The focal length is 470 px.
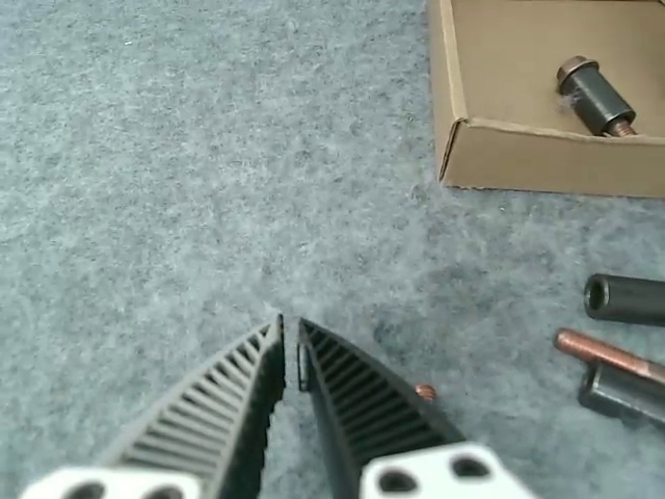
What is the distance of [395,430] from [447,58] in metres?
0.160

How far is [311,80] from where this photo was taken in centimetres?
23.5

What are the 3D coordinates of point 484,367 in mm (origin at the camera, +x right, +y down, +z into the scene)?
(56, 41, 171)

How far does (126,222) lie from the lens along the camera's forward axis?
7.82 inches

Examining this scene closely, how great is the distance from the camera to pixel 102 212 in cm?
20.1

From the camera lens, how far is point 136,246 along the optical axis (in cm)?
19.3

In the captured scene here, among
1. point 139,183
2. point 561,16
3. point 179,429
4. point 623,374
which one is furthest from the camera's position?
point 561,16

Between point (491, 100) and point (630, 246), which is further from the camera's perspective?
point (491, 100)

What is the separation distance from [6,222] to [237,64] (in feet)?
0.425

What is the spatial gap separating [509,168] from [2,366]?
0.690ft

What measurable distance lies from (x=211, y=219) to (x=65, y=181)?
7.2cm

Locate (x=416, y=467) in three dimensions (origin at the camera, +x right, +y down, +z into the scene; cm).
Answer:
(1.3, 3.4, 7.5)

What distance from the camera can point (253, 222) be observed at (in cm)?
19.5

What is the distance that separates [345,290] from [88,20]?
212 millimetres

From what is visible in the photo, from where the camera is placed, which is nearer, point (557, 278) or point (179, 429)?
point (179, 429)

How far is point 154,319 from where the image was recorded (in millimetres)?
181

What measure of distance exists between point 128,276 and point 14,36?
16.8 cm

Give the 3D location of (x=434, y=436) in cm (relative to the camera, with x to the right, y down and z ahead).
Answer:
(1.9, 3.4, 8.7)

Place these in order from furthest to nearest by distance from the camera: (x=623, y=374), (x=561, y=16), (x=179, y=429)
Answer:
(x=561, y=16) → (x=623, y=374) → (x=179, y=429)

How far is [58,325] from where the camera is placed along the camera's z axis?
0.179m

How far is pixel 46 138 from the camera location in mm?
222

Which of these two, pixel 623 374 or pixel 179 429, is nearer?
pixel 179 429

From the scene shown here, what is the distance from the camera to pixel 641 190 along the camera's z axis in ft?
0.642
